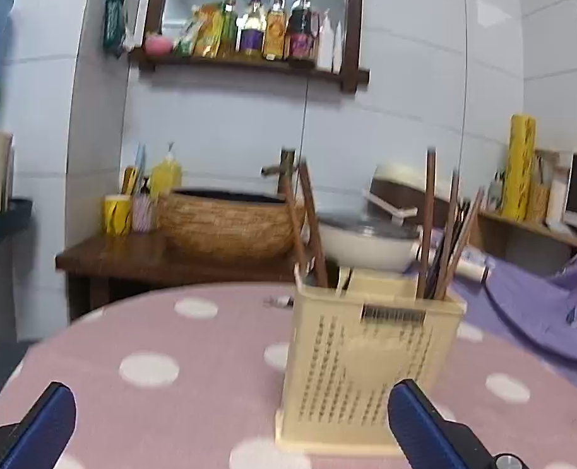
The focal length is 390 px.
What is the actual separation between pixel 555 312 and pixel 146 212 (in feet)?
3.746

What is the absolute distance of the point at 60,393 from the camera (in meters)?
0.086

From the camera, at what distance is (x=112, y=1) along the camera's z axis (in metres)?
0.841

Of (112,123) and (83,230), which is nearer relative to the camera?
(83,230)

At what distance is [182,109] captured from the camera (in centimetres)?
119.5

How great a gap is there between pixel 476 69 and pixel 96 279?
1.464m

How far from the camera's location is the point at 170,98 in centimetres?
118.3

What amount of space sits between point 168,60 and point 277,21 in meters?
0.362

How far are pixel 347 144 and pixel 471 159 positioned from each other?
49.6 centimetres

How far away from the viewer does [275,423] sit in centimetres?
35.0

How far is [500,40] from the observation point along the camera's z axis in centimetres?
126.3

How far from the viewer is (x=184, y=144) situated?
121.6 cm

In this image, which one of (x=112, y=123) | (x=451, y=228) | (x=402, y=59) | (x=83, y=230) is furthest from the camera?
(x=402, y=59)

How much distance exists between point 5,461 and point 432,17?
157.7 cm

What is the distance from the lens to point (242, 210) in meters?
0.840

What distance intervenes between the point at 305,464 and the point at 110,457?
16.8 centimetres

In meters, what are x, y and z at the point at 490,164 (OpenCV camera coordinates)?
(0.788, -0.282, 1.351)

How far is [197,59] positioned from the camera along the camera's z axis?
108.9 cm

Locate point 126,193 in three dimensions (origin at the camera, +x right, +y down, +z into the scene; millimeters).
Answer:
(-507, -138, 1153)

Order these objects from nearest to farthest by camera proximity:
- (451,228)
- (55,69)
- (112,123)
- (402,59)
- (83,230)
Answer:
1. (451,228)
2. (55,69)
3. (83,230)
4. (112,123)
5. (402,59)

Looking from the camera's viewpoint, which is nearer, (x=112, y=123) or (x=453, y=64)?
(x=112, y=123)

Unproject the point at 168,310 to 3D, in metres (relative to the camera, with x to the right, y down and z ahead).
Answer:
(-0.188, 0.120, 0.585)

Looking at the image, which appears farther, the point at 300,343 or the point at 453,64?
the point at 453,64
